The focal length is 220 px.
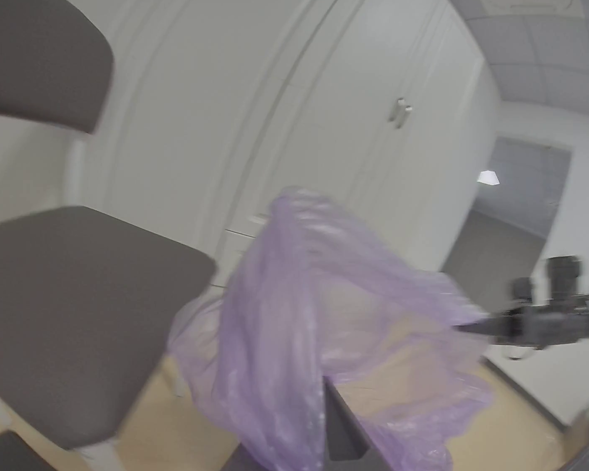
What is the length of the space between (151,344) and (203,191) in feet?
1.477

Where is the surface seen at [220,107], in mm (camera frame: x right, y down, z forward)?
(-184, -322, 494)

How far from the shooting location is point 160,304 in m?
0.226

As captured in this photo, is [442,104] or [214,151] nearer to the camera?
[214,151]

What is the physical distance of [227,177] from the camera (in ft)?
1.854

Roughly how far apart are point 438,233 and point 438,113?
1.573 meters

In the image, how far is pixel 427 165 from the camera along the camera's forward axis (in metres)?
0.837

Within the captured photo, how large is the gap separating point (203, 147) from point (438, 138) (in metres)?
0.922

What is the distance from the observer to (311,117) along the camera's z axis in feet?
1.946

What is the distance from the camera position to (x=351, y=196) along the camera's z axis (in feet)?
2.435

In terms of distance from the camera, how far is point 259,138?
56.0 centimetres

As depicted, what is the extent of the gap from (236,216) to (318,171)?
0.927ft

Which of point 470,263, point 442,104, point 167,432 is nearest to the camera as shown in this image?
point 167,432

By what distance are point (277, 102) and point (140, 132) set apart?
35.1 cm

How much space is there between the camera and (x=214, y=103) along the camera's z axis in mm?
485

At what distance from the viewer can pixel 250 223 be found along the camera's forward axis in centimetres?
63.5

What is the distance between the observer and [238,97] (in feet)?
1.642

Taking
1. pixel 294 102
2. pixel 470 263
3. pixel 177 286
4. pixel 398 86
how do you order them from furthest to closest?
pixel 470 263 → pixel 398 86 → pixel 294 102 → pixel 177 286

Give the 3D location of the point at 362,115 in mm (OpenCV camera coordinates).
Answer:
(215, -395, 648)

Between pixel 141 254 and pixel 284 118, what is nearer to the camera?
pixel 141 254

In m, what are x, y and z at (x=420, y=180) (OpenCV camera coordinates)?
(0.538, -0.248, 0.850)

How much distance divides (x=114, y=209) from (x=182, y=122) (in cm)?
27.6
